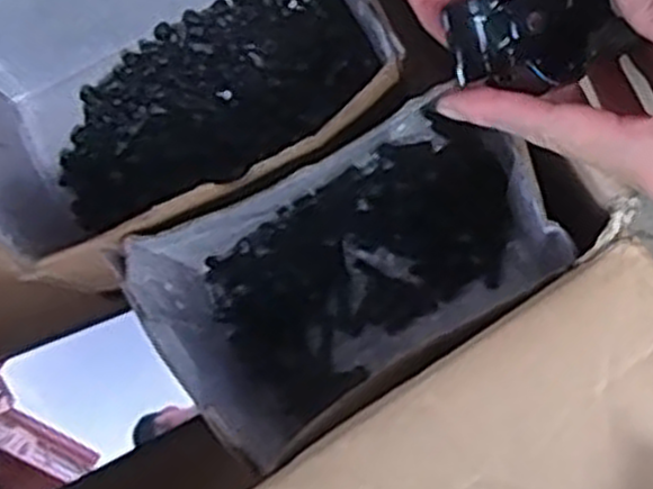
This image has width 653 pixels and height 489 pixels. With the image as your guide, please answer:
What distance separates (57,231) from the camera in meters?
0.538

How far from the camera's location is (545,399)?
349 millimetres

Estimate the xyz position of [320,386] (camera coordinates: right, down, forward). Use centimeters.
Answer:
(0.2, 7.4, 49.6)

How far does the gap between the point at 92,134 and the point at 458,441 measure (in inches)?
11.74

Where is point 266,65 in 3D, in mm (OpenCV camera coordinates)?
(-33, -108, 533)

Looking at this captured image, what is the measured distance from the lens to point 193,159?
0.513 meters

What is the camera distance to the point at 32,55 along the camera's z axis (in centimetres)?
53.2

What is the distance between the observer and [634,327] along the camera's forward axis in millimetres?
349

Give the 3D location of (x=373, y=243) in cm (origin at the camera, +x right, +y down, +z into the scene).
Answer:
(2.9, -0.2, 50.5)

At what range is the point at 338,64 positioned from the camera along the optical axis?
1.659ft

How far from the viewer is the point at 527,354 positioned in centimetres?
35.2

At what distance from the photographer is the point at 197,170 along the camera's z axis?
0.510 m

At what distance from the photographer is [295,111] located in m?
0.504
